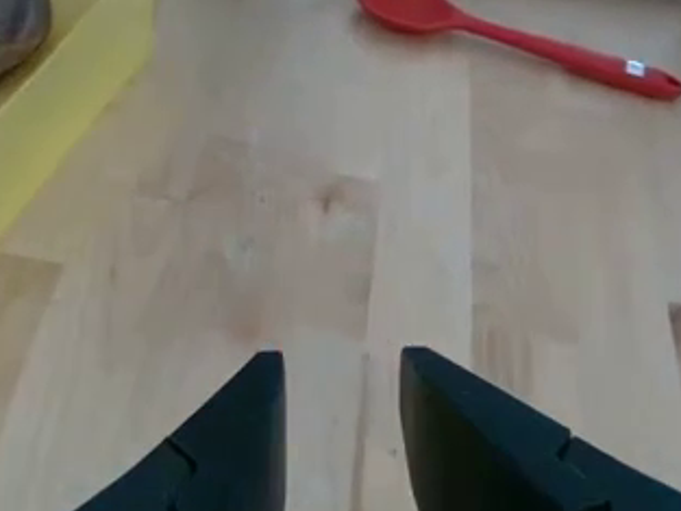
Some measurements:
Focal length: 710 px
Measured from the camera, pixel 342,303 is 32.3 centimetres away.
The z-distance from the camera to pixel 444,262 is 34.4 centimetres.
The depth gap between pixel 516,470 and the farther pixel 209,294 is 24.5 centimetres.
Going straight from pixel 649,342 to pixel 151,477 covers 31.4 centimetres.
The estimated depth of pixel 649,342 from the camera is 33.6 centimetres.
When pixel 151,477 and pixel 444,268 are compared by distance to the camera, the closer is pixel 151,477.
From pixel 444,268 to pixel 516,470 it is 27.6 centimetres.
